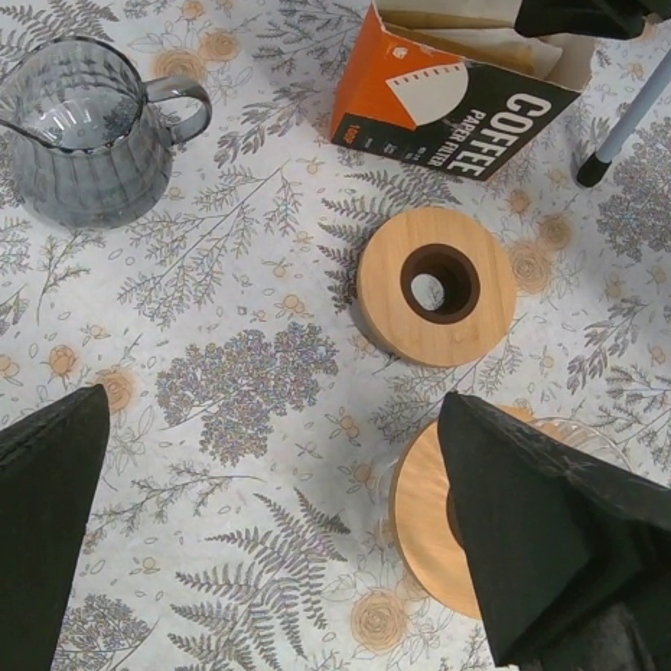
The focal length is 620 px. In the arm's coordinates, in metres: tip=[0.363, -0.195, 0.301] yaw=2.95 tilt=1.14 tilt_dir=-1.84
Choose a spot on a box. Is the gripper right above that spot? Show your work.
Box: pixel (439, 108)
Going straight down, the gripper lands at: (208, 465)
Gap right in the image ≈ 0.146 m
Gap up in the image ≈ 0.237 m
Image right, in the arm's axes = (cos(yaw), sin(yaw)) = (cos(2.95), sin(2.95)) = (-0.982, 0.190)
Image up, in the arm's axes = (-sin(yaw), cos(yaw)) = (-0.190, -0.982)
Move = gap right × image right + gap up × image up = 0.146 × (-0.982, 0.190) + 0.237 × (-0.190, -0.982) = (-0.188, -0.205) m
New position = tip + move = (0.363, -0.195) + (-0.188, -0.205) = (0.175, -0.400) m
Length of the move = √((-0.188)² + (-0.205)²) = 0.278 m
Lined up (within 0.02 m)? 0.278 ≥ 0.02, so no
